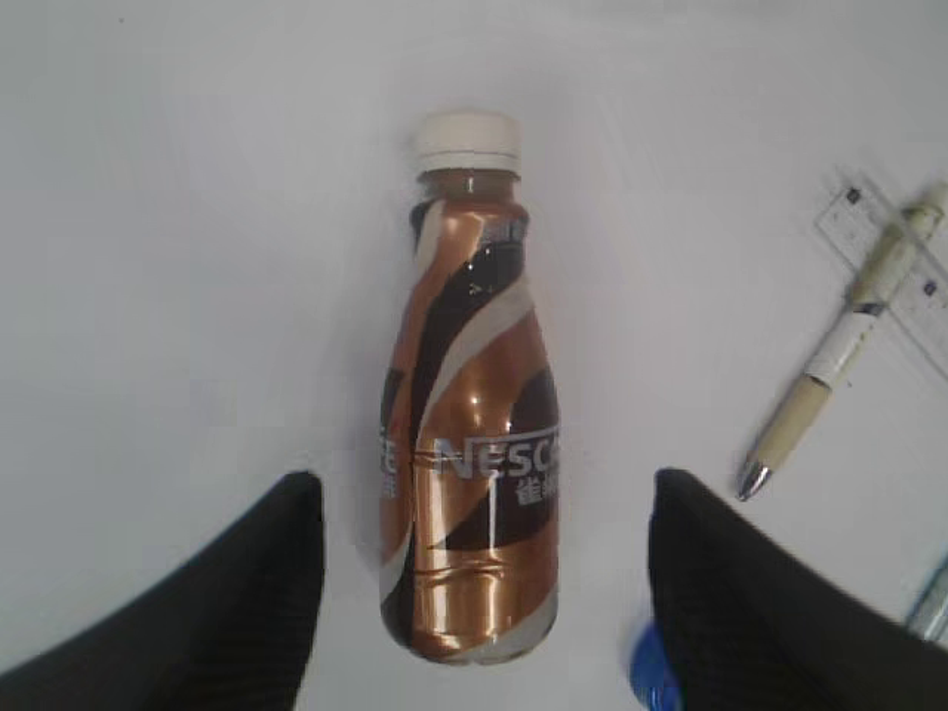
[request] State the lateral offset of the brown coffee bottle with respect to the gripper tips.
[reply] 0.003 m to the left
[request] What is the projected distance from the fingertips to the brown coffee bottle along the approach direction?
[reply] 0.081 m
